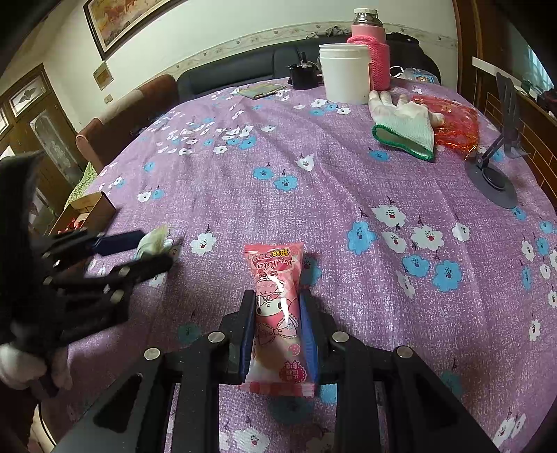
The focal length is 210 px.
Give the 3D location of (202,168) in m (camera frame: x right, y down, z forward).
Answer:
(-0.091, -0.090, 0.246)

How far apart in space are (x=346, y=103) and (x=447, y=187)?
21.3 cm

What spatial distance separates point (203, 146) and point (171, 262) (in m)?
0.198

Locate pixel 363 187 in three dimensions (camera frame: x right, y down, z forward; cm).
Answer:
(7.5, -4.5, 16.6)

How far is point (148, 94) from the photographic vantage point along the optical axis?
3.709ft

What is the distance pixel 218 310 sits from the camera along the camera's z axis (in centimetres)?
13.8

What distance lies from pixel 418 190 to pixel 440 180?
0.033 m

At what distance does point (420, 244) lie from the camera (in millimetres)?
127

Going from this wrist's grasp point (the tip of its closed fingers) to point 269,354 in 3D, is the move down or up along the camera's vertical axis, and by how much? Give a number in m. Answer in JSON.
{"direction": "down", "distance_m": 0.023}

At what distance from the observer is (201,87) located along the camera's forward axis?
47.37 inches

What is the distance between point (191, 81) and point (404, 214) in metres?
1.722

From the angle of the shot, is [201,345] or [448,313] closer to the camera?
[201,345]

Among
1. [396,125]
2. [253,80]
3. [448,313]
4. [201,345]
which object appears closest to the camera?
[201,345]

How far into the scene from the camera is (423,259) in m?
0.121

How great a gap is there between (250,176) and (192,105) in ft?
1.720

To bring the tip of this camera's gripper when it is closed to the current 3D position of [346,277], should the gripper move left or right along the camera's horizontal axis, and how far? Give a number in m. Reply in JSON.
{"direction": "right", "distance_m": 0.044}

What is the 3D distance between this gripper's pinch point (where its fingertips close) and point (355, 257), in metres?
0.058

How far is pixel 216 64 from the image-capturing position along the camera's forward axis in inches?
43.36

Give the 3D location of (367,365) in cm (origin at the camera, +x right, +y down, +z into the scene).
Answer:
(3.2, 4.3, 6.0)

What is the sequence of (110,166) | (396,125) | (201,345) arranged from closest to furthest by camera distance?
(201,345) < (396,125) < (110,166)

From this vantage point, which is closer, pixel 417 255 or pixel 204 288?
pixel 417 255

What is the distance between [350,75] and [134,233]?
35.2 cm

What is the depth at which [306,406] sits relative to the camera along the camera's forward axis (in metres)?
0.090

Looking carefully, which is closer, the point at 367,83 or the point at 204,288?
the point at 204,288

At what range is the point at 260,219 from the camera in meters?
0.176

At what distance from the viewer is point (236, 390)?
0.103 m

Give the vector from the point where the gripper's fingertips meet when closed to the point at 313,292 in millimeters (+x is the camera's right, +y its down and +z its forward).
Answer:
(22, -4, 0)
